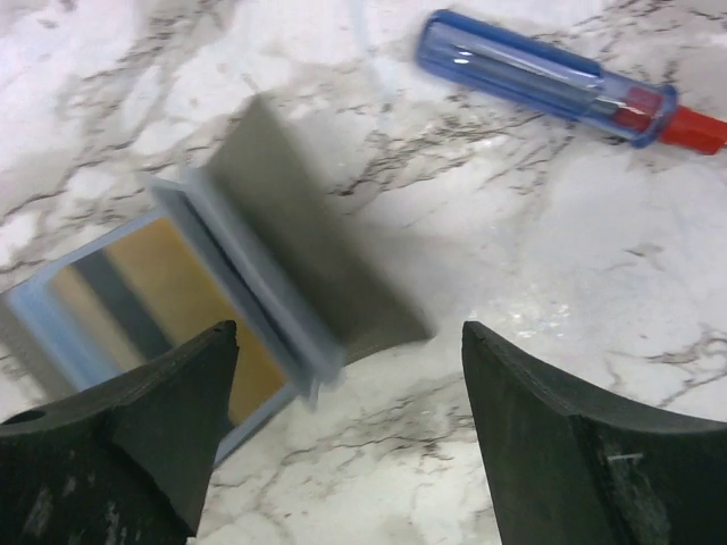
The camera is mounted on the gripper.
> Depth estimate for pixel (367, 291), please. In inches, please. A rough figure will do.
8 inches
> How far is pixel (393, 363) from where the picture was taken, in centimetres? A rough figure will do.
20 centimetres
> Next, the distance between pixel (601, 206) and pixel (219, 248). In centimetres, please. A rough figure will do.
16 centimetres
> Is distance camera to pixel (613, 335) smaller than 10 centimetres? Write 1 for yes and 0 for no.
0
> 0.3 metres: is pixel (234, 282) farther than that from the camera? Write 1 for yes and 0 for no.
0
